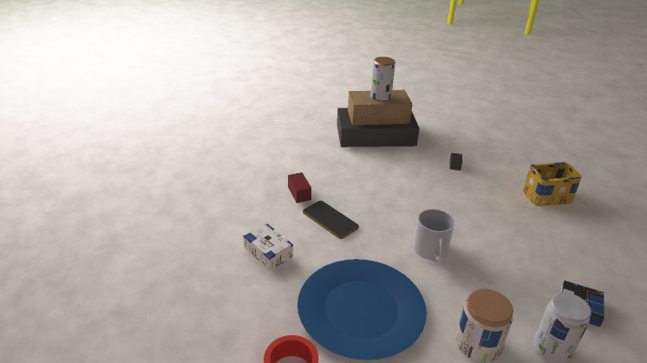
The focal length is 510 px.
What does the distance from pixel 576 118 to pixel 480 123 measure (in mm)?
355

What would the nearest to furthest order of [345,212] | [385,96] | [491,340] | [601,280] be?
[491,340], [601,280], [345,212], [385,96]

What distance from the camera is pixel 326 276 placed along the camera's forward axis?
1124 millimetres

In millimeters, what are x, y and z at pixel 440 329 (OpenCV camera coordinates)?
(235, 299, 1030)

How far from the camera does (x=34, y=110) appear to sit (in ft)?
5.73

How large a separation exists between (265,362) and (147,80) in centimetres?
141.8

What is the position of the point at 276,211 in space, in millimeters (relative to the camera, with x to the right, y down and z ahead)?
(-124, 79, 1324)

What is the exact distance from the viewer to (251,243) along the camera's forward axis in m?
1.17

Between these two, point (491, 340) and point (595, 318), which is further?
point (595, 318)

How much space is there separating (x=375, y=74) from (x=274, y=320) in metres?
0.81

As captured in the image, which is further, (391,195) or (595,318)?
(391,195)

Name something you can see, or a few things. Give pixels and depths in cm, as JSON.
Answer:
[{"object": "block", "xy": [455, 161], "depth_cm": 148.9}, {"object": "jar", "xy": [484, 325], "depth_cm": 91.6}, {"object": "box", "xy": [375, 132], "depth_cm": 157.3}]

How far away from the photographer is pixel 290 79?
6.591ft

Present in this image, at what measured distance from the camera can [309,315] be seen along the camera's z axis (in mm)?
1033

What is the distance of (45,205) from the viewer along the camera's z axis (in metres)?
1.32

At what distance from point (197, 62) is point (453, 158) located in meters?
1.19

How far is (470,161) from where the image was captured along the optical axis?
154.5 centimetres

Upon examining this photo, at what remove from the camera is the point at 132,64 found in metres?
2.10
